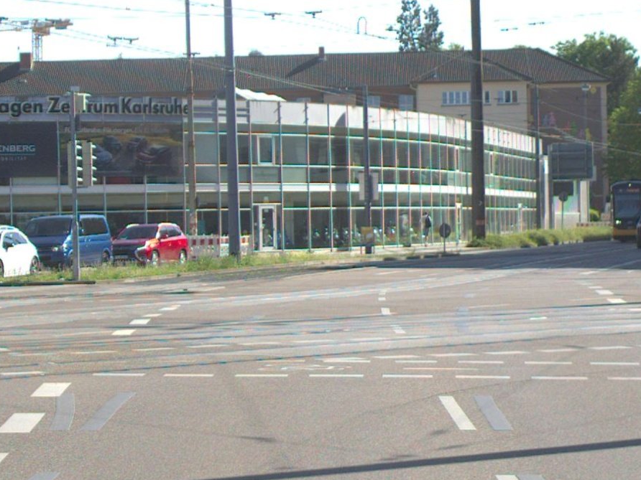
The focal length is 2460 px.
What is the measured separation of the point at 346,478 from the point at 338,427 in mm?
3339

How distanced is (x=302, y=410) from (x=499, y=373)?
4.36 metres

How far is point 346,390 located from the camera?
2171 cm

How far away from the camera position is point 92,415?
19.3 meters

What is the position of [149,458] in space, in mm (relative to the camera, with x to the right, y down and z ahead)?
(-1140, 1443, 16339)

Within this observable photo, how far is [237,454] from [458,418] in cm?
307

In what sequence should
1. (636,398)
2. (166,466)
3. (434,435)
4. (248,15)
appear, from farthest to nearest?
(248,15)
(636,398)
(434,435)
(166,466)

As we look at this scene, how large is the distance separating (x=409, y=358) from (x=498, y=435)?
767 cm

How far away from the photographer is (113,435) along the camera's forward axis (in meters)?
17.8

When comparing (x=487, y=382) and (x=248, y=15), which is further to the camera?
(x=248, y=15)

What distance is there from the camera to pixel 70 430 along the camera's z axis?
18.4 m

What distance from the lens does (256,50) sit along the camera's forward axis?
76.7 meters

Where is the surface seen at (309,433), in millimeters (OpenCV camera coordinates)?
(-85, 1427, 18293)

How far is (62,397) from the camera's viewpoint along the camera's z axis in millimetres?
20786

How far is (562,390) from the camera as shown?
22.0 m

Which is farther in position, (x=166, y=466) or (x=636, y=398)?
(x=636, y=398)

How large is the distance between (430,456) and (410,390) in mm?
5220

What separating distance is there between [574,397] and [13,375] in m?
5.51

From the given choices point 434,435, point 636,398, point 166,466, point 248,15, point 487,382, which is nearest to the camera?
point 166,466

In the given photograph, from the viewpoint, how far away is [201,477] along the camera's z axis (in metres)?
15.3

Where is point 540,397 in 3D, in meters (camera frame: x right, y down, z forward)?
(1.87, 1.34, 21.00)

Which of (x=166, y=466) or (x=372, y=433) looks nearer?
(x=166, y=466)

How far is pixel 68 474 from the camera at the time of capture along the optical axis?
15.3 m
